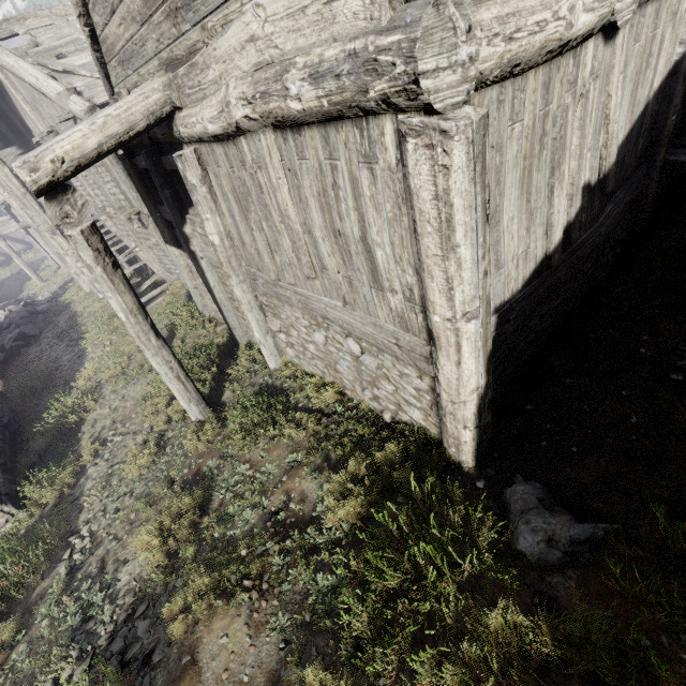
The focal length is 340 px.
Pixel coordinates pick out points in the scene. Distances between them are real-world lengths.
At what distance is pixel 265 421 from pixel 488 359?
425 centimetres

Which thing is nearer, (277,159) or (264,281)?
(277,159)

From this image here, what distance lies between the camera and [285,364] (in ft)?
25.6

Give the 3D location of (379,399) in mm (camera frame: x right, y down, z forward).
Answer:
(557, 847, 5164)

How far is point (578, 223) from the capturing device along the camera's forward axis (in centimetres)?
410

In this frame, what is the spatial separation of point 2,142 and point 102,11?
1868 cm

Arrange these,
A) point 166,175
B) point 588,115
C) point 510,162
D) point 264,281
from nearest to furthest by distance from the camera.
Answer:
point 510,162 → point 588,115 → point 264,281 → point 166,175

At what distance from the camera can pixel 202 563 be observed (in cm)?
456

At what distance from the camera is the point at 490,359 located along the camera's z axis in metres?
3.34

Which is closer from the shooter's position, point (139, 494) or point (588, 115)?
point (588, 115)

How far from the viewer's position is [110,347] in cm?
1298

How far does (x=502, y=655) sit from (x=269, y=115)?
482 cm

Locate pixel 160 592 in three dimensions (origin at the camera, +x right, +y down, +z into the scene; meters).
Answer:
(-2.36, 3.22, 4.43)

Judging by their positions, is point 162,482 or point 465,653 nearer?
point 465,653

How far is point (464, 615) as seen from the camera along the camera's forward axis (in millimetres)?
2840

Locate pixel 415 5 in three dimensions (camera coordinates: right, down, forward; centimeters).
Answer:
(42, -198, 201)

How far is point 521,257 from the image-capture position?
3664 mm

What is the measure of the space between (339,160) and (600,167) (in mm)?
3272

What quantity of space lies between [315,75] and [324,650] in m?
4.84

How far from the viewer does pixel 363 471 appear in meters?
4.46

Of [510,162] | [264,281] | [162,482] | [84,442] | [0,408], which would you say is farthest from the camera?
[0,408]

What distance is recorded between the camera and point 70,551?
6.09 metres

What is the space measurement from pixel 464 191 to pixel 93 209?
19100mm
